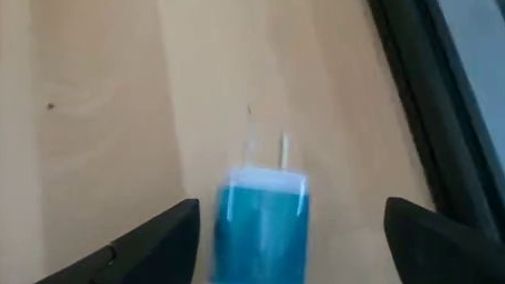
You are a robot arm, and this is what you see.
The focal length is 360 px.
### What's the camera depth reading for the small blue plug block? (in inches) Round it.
4 in

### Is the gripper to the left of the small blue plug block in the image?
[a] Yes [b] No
[b]

